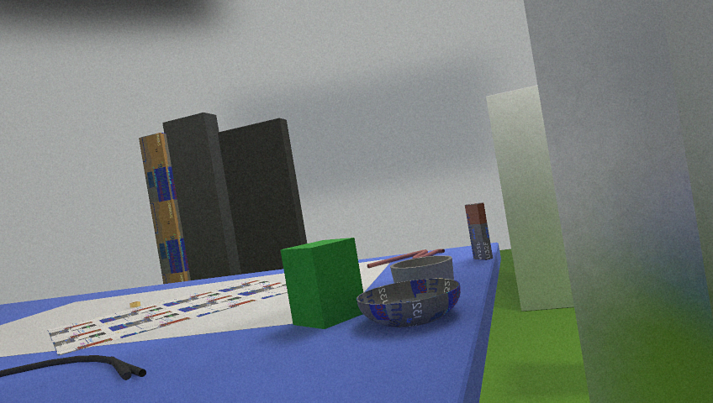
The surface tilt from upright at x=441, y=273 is 4 degrees.
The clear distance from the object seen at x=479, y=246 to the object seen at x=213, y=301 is 22 cm.
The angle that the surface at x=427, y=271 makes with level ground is 86 degrees.
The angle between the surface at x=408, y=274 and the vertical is 4 degrees.
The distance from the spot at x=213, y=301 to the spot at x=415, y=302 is 39 cm.
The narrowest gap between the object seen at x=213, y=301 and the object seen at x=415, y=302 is 23 cm.
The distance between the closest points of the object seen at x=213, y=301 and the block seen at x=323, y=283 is 16 cm.
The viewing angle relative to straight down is 90 degrees.
